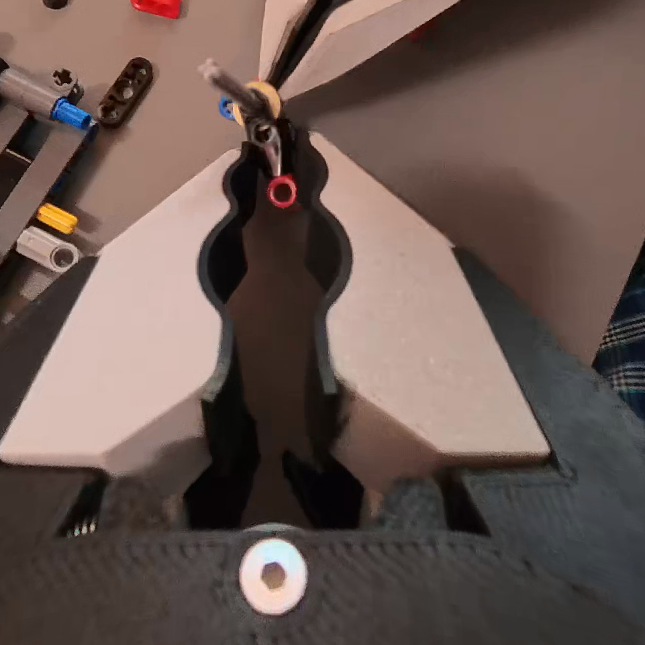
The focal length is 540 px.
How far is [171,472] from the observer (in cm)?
7.5

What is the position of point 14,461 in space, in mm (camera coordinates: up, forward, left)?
(-15, 65, 36)

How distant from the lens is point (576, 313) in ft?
0.582

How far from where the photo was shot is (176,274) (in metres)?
0.088

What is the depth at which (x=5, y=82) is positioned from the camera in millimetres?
118

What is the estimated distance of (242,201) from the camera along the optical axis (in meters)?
0.118

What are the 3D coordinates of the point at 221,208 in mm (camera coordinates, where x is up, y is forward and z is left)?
(23, 101, 20)

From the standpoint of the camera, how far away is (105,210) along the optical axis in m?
0.141

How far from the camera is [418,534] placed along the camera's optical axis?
59 millimetres

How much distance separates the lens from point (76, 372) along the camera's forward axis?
0.074 metres

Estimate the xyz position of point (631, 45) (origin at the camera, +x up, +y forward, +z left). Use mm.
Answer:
(103, 191, -113)

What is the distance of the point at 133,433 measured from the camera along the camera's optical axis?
6.8 cm
